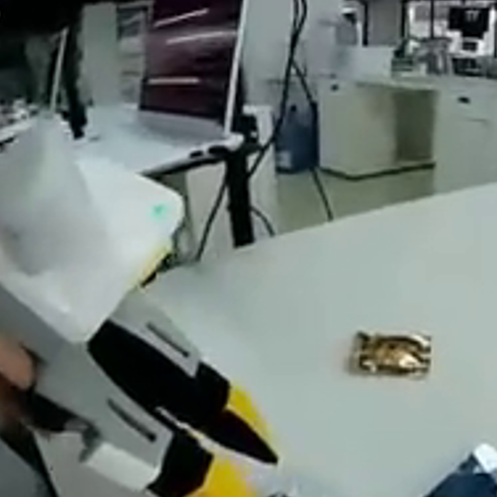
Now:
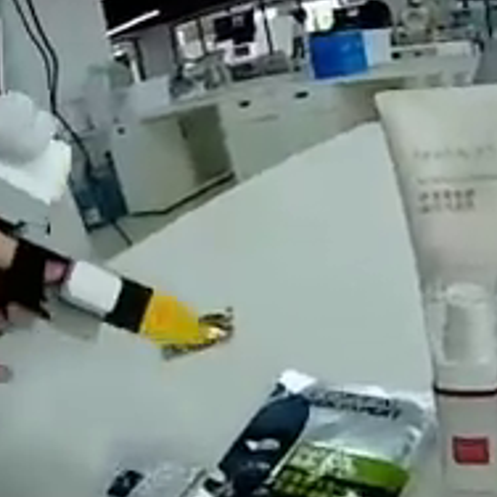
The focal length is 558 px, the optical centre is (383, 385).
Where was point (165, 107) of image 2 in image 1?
[383, 77]
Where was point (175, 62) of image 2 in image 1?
[401, 36]
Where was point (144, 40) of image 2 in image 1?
[374, 5]
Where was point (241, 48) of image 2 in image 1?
[469, 43]
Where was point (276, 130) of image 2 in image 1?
[486, 136]
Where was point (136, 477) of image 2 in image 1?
out of view
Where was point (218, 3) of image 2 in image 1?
out of view
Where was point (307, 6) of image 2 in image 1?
out of view
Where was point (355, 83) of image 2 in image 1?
out of view
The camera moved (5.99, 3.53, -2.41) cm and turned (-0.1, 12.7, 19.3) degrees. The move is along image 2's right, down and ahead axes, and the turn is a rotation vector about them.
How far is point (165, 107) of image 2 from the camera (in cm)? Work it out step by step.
In image 1: (383, 77)
Lens distortion: too large to triangulate
Depth by eye ~ 304.7 cm
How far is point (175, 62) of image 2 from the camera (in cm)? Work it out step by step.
In image 1: (401, 36)
Lens distortion: too large to triangulate
Depth by eye ~ 471.8 cm
